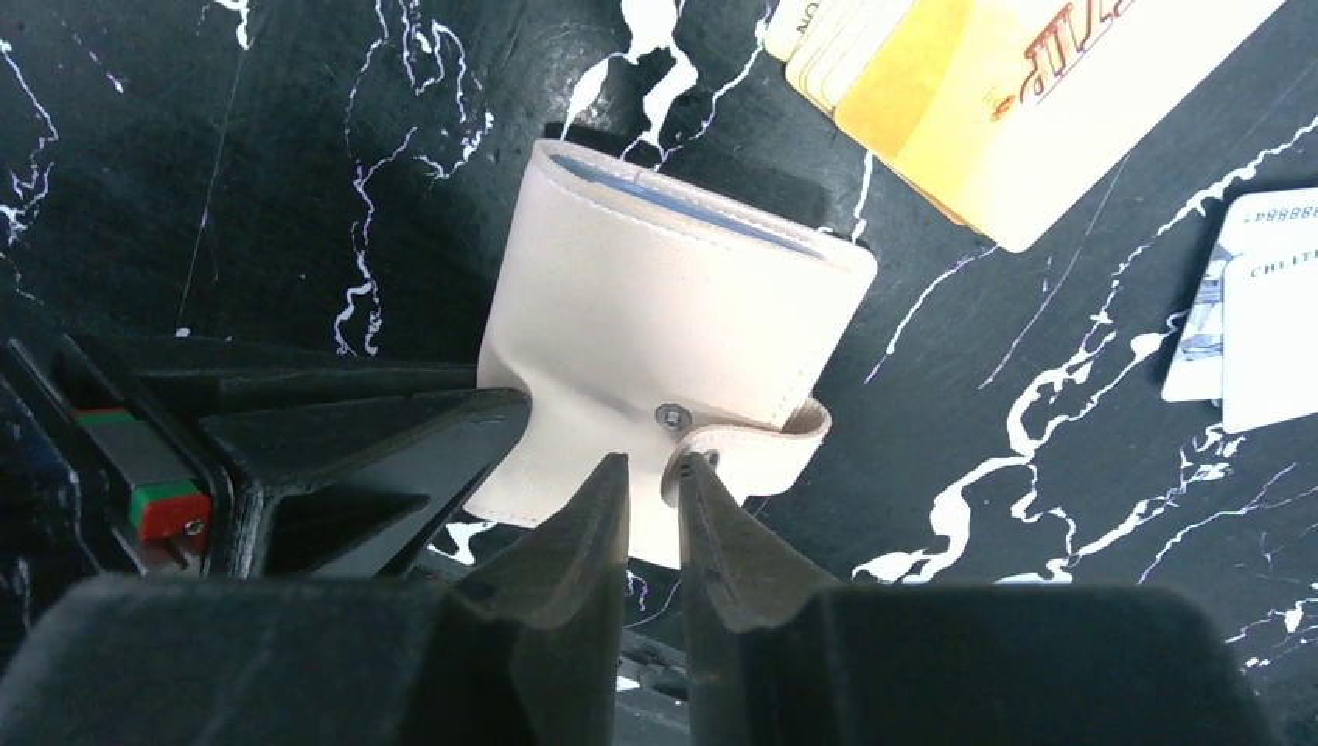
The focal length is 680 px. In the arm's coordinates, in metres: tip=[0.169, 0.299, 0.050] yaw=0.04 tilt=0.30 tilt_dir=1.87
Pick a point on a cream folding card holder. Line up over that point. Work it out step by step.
Cream folding card holder: at (669, 327)
Spot straight below the gripper: (657, 417)
Offset right in the image ≈ 0.003 m
Offset up in the image ≈ 0.026 m
Image right, in the arm's axes = (cos(yaw), sin(yaw)) = (cos(0.04), sin(0.04)) = (0.999, 0.040)
Image up, in the arm's axes = (-sin(yaw), cos(yaw)) = (-0.040, 0.999)
Move = offset right · image right + offset up · image up = 0.003 · (0.999, 0.040) + 0.026 · (-0.040, 0.999) = (0.002, 0.026) m
Target = tip + move = (0.169, 0.299) + (0.002, 0.026) = (0.171, 0.325) m
Distance to move = √(0.002² + 0.026²) = 0.026 m
Lined up before moving (within 0.02 m)? 0.026 ≥ 0.02, so no
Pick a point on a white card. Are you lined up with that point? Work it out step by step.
White card: at (1259, 311)
Spot straight below the gripper: (657, 417)
Offset right in the image ≈ 0.138 m
Offset up in the image ≈ 0.027 m
Image right, in the arm's axes = (cos(yaw), sin(yaw)) = (cos(0.04), sin(0.04)) = (0.999, 0.040)
Image up, in the arm's axes = (-sin(yaw), cos(yaw)) = (-0.040, 0.999)
Move = offset right · image right + offset up · image up = 0.138 · (0.999, 0.040) + 0.027 · (-0.040, 0.999) = (0.137, 0.032) m
Target = tip + move = (0.169, 0.299) + (0.137, 0.032) = (0.306, 0.331) m
Distance to move = √(0.137² + 0.032²) = 0.141 m
Lined up (within 0.02 m)? 0.141 ≥ 0.02, so no
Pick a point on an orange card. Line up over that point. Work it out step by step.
Orange card: at (910, 86)
Spot straight below the gripper: (657, 417)
Offset right in the image ≈ 0.048 m
Offset up in the image ≈ 0.075 m
Image right, in the arm's axes = (cos(yaw), sin(yaw)) = (cos(0.04), sin(0.04)) = (0.999, 0.040)
Image up, in the arm's axes = (-sin(yaw), cos(yaw)) = (-0.040, 0.999)
Move = offset right · image right + offset up · image up = 0.048 · (0.999, 0.040) + 0.075 · (-0.040, 0.999) = (0.045, 0.077) m
Target = tip + move = (0.169, 0.299) + (0.045, 0.077) = (0.214, 0.376) m
Distance to move = √(0.045² + 0.077²) = 0.089 m
Lined up before moving (within 0.02 m)? 0.089 ≥ 0.02, so no
